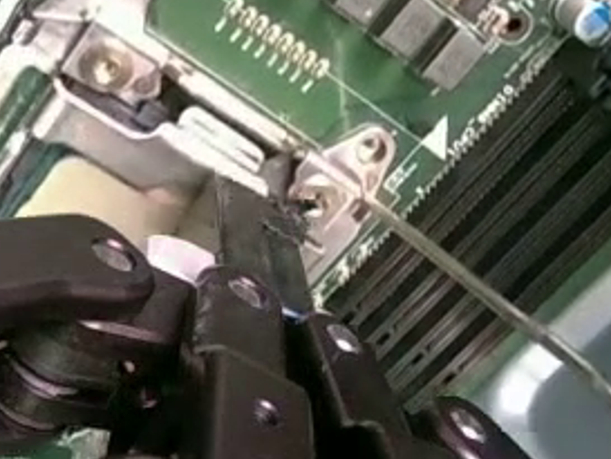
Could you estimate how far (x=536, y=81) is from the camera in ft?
0.559

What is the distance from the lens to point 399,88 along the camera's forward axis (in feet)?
0.543

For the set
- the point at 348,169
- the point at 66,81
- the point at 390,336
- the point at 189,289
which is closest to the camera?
the point at 189,289

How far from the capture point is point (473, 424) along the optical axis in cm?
12.3

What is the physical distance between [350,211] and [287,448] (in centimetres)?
8.9

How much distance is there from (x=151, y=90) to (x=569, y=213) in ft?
0.285

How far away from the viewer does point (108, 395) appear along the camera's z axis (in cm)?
10.8

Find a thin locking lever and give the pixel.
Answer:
[522, 316]

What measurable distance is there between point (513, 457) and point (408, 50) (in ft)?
0.230

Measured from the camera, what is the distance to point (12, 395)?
0.334 ft

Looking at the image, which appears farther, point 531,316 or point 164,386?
point 531,316

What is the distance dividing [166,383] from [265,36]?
0.224ft

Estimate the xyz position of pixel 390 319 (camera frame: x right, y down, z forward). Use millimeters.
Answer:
(17, 19, 189)

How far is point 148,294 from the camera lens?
11.0 centimetres

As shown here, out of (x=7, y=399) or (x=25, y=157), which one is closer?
(x=7, y=399)

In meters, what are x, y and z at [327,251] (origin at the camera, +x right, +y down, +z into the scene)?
(0.004, 0.005, 0.177)

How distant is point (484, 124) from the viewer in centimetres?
17.4

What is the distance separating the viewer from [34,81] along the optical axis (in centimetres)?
14.8
